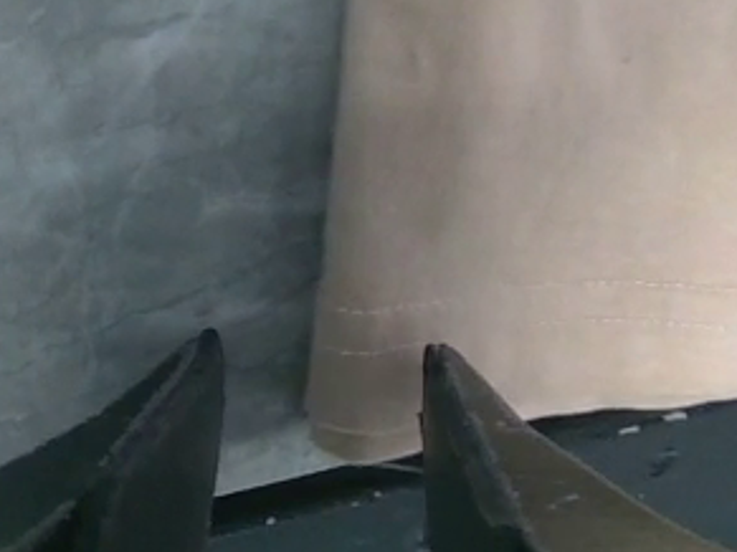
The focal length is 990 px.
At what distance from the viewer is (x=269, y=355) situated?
0.158m

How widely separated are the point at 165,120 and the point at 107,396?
45 mm

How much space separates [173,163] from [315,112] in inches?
0.83

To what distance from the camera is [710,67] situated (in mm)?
162

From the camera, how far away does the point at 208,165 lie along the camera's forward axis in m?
0.138

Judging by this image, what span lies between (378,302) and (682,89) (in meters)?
0.061

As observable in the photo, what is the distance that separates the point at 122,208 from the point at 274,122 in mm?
24

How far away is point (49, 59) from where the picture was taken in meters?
0.123

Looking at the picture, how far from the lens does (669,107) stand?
163 mm

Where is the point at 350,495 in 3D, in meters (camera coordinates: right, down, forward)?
(-0.003, 0.039, 0.179)

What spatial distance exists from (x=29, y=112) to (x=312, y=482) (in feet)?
0.271

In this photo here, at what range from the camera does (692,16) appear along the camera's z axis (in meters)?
0.156

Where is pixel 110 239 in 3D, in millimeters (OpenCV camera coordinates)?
(-36, -5, 138)

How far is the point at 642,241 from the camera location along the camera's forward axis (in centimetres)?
17.5

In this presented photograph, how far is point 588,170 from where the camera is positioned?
0.163 metres

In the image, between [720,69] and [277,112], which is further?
[720,69]

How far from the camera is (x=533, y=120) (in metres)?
0.154

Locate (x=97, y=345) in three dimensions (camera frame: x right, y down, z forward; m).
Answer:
(-0.040, 0.010, 0.145)

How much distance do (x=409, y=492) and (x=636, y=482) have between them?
0.174 feet

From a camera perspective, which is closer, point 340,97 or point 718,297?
point 340,97

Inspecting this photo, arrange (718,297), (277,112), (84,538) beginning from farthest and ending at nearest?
1. (718,297)
2. (277,112)
3. (84,538)

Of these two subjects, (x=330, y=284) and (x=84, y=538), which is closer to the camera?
(x=84, y=538)

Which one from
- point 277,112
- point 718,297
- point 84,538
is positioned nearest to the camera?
point 84,538
